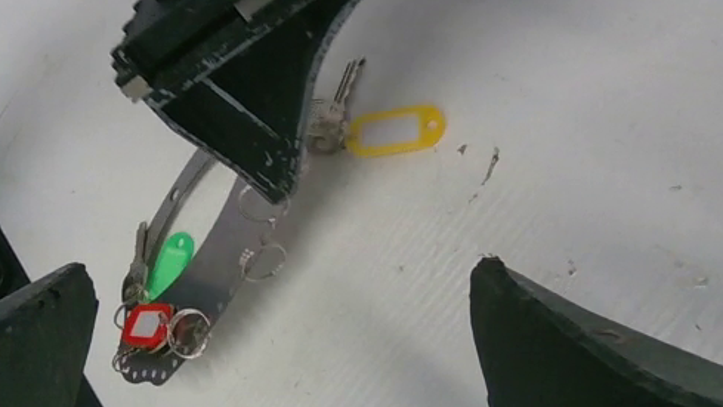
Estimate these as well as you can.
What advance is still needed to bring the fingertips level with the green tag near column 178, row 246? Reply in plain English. 0.134 meters forward.
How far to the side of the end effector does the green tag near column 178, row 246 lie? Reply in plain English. About 0.062 meters to the left, I think.
